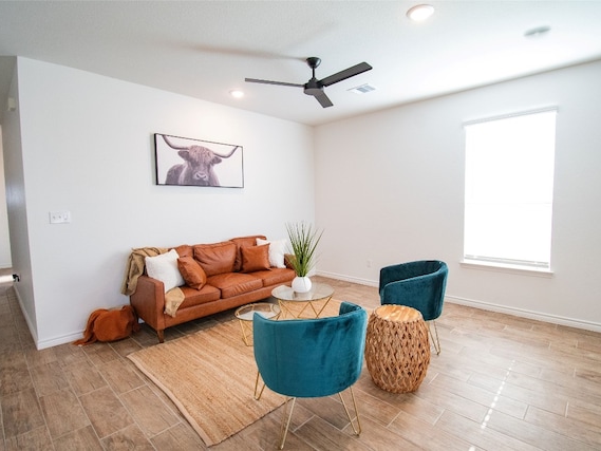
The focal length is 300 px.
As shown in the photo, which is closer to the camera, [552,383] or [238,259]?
[552,383]

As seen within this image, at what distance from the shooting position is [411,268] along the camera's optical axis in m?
3.14

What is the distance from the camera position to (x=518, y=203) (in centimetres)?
354

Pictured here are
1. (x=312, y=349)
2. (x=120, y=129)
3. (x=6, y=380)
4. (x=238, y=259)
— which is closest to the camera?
(x=312, y=349)

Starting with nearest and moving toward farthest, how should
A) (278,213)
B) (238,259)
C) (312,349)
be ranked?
(312,349) → (238,259) → (278,213)

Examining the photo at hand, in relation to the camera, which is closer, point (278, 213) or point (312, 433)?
point (312, 433)

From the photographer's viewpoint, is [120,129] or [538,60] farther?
[120,129]

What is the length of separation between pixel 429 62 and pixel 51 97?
12.5ft

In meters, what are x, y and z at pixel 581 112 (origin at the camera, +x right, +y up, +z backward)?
(2.99, 1.20, -3.05)

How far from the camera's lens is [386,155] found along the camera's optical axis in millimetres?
4689

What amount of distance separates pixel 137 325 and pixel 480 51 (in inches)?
179

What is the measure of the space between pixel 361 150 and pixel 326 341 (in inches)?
156

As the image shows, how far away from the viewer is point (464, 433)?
180 cm

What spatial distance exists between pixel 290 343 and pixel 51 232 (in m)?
2.94

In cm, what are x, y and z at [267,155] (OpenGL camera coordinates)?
(-53, 116, -505)

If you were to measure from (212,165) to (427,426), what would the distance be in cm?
382

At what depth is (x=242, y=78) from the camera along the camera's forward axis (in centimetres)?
346

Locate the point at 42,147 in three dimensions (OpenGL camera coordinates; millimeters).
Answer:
(-2510, 764, -3071)

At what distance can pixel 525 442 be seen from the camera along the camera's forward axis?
1.71m

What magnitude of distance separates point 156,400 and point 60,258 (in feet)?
6.39

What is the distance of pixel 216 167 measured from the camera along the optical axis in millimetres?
4342

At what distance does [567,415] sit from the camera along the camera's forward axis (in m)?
1.91

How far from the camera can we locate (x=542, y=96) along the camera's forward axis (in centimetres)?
326
